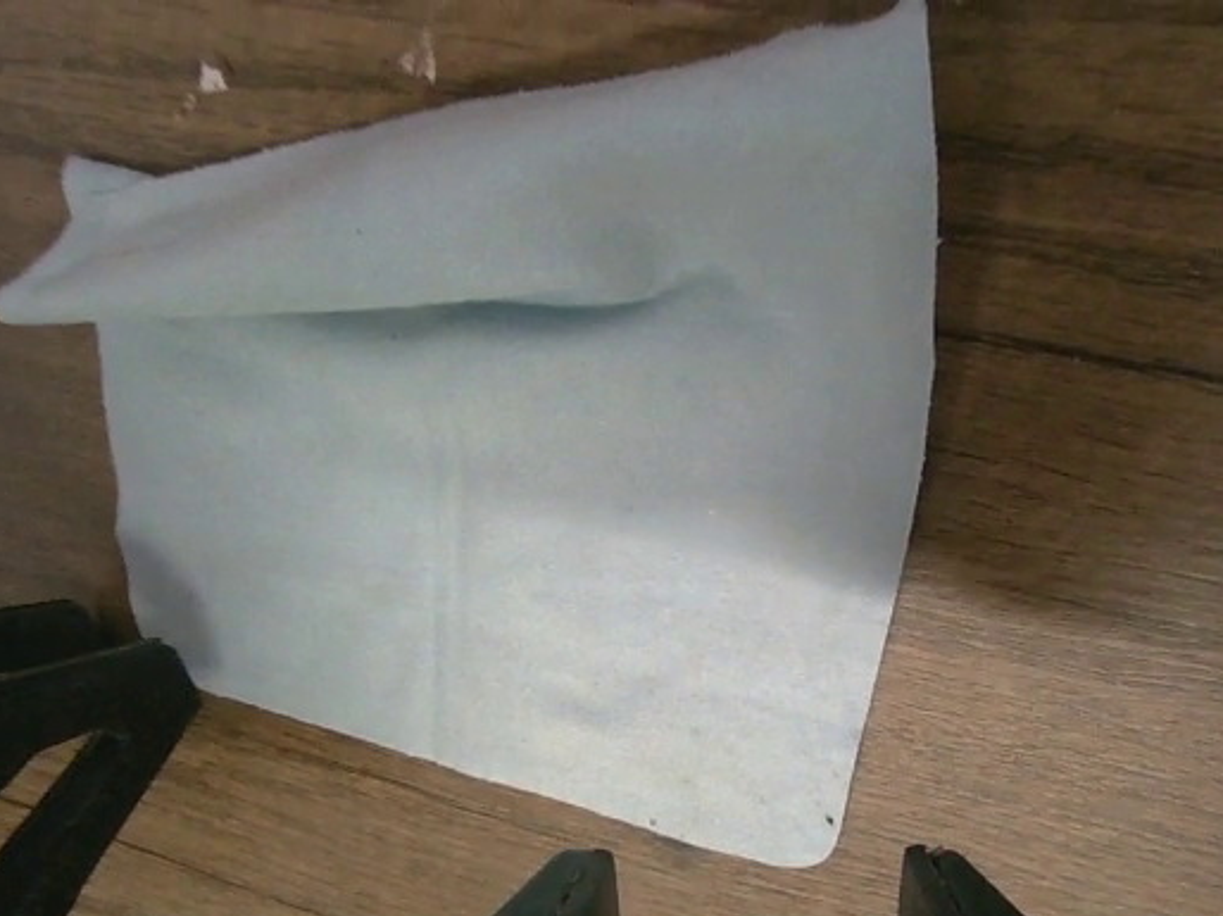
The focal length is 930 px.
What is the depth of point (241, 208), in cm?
13.5
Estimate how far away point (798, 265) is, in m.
0.117
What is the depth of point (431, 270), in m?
0.131
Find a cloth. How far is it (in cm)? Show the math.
Location: (517, 403)
Opposite edges: (449, 108), (581, 805)
Apparent span = √((581 - 449)² + (805 - 108)²) = 709 px
Real span ≈ 10.8 cm
Depth = focal length × real span / apparent span = 930 × 10.8 / 709 = 14.2 cm
